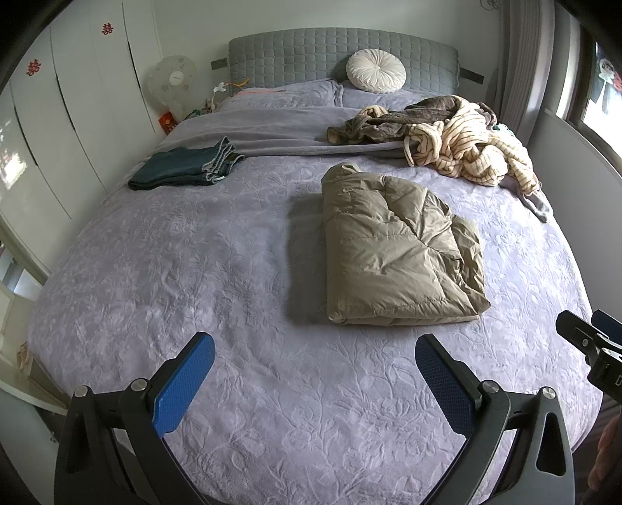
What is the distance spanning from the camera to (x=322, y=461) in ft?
0.86

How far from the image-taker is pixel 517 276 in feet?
1.40

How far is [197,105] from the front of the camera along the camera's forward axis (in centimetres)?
149.4

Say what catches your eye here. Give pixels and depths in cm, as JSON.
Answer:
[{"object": "puffy tan coat", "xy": [397, 249], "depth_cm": 37.2}, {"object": "purple bed", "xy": [194, 280], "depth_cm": 46.8}]

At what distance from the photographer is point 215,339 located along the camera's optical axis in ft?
1.29

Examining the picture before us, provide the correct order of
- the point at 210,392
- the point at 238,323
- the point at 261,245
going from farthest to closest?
the point at 261,245
the point at 238,323
the point at 210,392

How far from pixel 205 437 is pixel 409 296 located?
0.39 metres

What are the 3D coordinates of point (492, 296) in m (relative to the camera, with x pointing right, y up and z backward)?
(0.378, -0.065, -0.397)

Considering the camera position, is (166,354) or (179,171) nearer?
(166,354)

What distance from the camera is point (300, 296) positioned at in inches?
17.53

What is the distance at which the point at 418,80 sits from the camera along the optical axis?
3.669 ft

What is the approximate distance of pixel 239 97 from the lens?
1188 mm

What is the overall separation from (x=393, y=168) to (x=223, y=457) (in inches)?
33.53

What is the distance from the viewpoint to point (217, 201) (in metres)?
0.61

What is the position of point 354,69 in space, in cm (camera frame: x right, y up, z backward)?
(25.8, 115.8, -107.1)

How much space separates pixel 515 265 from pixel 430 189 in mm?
334

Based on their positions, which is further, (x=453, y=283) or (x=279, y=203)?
(x=279, y=203)

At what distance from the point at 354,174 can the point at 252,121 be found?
0.76 m
